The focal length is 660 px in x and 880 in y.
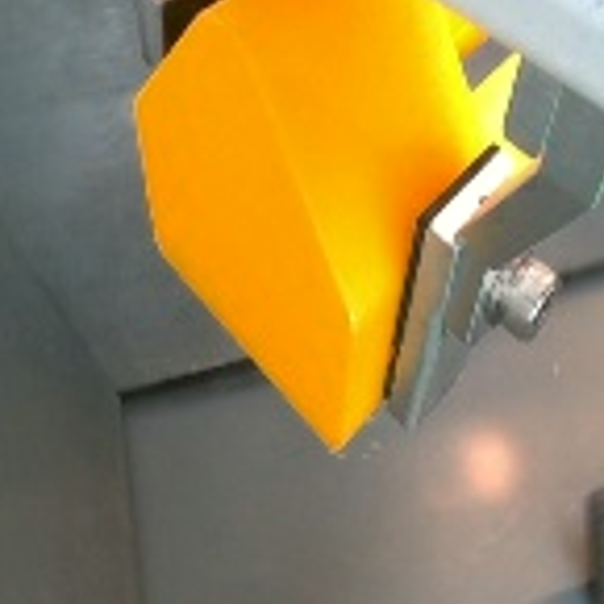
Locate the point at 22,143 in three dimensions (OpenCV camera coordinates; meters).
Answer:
(-0.145, -0.062, 0.338)

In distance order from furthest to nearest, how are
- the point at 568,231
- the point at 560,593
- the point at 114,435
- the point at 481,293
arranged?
1. the point at 568,231
2. the point at 114,435
3. the point at 560,593
4. the point at 481,293

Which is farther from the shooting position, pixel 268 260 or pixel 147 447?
pixel 147 447

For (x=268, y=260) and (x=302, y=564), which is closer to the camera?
(x=268, y=260)

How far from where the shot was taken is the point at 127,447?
0.34m

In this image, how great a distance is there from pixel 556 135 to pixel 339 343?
0.04 m

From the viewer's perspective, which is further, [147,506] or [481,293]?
[147,506]

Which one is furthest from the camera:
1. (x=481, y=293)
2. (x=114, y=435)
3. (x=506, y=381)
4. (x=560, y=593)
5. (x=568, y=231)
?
(x=568, y=231)

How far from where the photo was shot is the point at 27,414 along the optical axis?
0.939 ft

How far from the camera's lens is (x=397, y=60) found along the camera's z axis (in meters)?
0.13

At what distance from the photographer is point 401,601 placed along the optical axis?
0.30 metres

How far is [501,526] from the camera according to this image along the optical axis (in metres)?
0.32

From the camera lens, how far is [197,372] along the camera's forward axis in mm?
366

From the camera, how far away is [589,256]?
1.334 ft

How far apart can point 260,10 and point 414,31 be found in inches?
1.24

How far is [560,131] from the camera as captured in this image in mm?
98

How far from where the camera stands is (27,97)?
338mm

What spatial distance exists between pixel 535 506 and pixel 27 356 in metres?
0.26

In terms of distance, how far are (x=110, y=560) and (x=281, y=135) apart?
8.65 inches

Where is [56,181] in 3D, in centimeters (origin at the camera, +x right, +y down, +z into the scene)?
(-12.9, -4.7, 34.1)

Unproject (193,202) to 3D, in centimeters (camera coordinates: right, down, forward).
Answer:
(-2.3, -1.6, 14.0)

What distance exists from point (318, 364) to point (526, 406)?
0.26m

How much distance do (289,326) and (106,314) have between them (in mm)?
239
